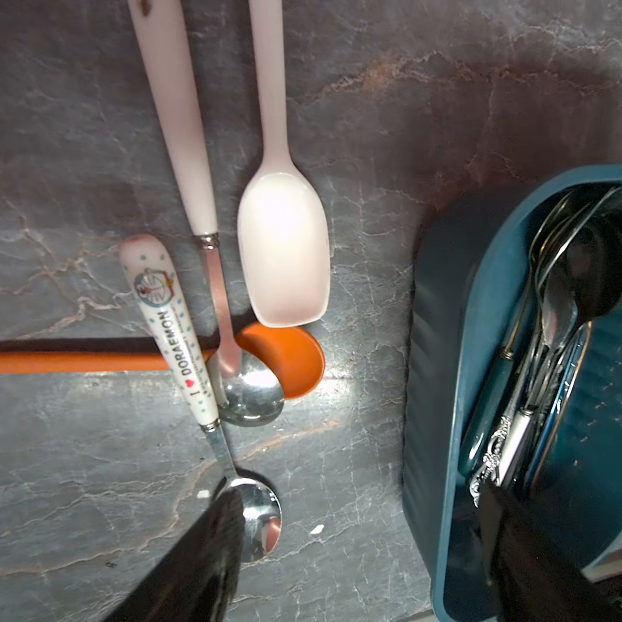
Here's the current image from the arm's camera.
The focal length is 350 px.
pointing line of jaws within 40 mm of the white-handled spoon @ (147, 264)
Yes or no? No.
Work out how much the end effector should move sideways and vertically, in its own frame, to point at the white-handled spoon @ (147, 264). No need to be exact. 0.08 m left; 0.05 m up.
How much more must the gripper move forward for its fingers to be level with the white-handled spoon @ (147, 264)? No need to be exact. 0.05 m forward.
